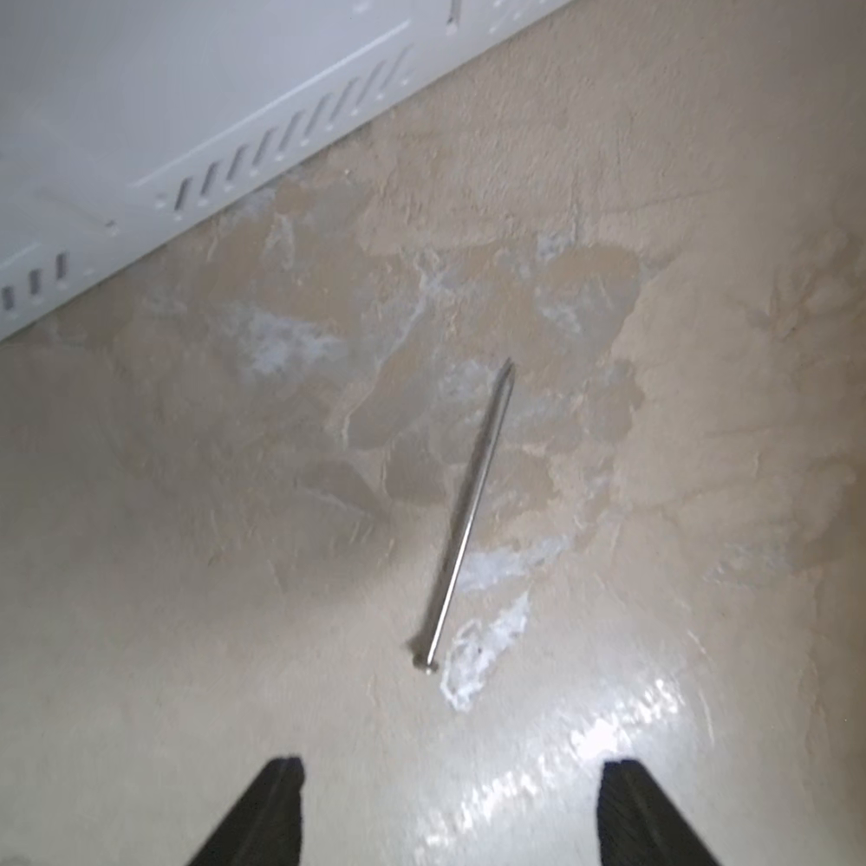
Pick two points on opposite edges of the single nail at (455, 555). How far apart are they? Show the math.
Real size ≈ 7.7 cm
Edge pixels: (425, 668), (509, 360)
Size in the image = √((509 − 425)² + (668 − 360)²) = 319 px
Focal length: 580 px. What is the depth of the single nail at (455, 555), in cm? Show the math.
Distance = focal length × real size ÷ size in the image = 580 × 7.7 ÷ 319 = 14.0 cm
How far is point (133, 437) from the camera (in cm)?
14.0
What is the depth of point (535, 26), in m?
0.14
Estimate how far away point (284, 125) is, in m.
0.12
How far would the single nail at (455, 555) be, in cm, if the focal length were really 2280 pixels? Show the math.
Distance = focal length × real size ÷ size in the image = 2280 × 7.7 ÷ 319 = 55.0 cm
